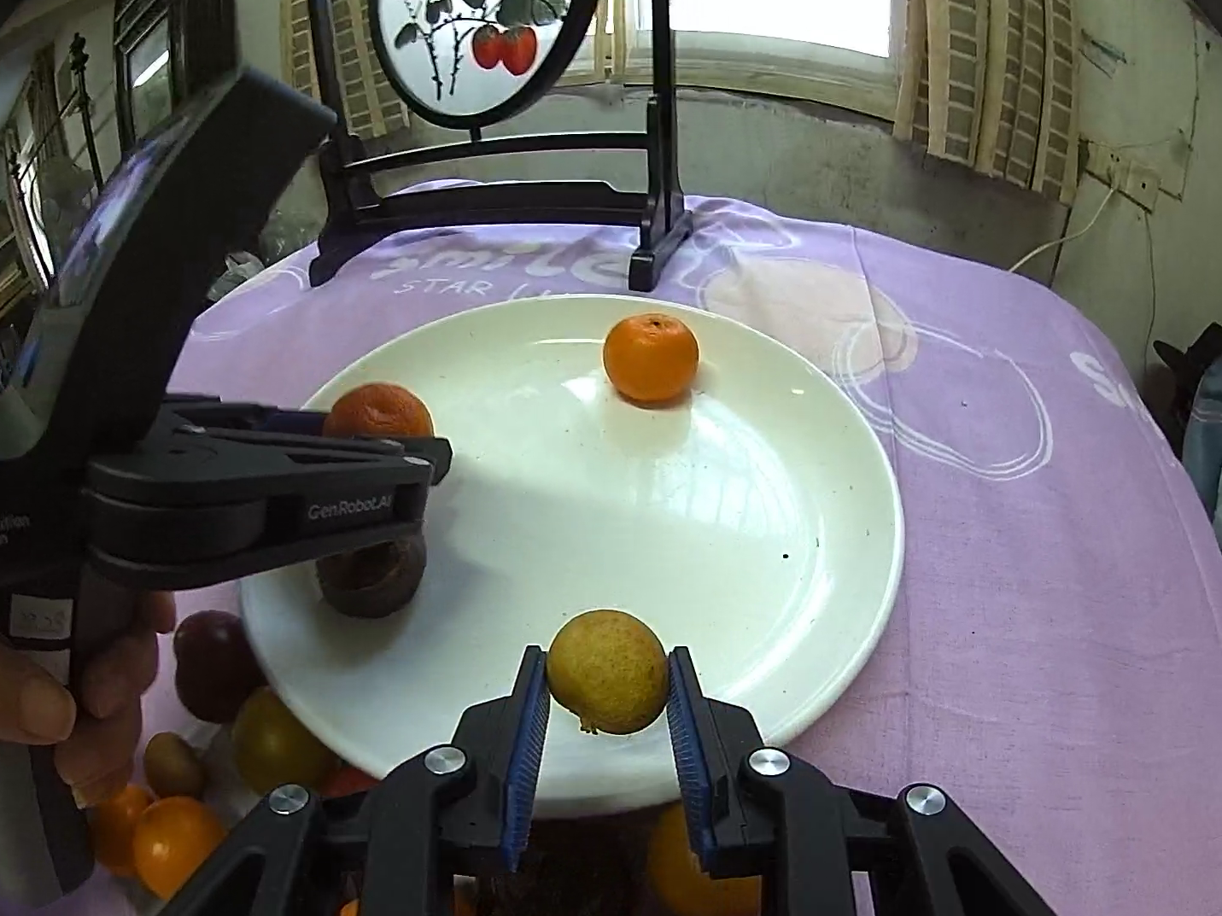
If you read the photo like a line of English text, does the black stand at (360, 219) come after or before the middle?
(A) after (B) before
B
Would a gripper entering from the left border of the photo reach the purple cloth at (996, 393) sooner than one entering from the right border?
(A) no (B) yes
A
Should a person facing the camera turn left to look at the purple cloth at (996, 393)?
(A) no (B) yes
B
